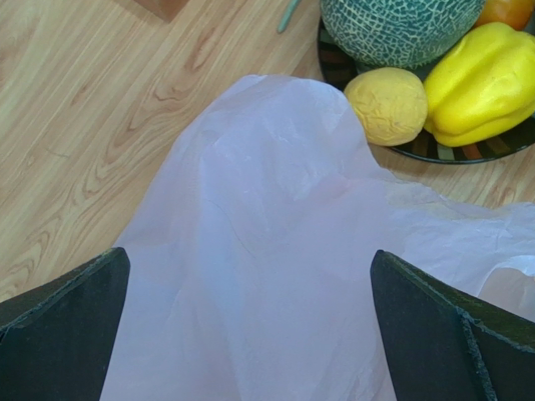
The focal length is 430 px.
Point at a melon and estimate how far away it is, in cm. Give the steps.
Position in the image: (401, 9)
Endpoints: (323, 17), (478, 17)
Size in the image = 478 − 323 = 155 px
Actual size ≈ 10.7 cm
Distance = focal length × actual size ÷ size in the image = 430 × 10.7 ÷ 155 = 29.7 cm
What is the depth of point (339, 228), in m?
0.232
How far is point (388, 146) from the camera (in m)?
0.359
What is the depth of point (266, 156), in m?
0.232
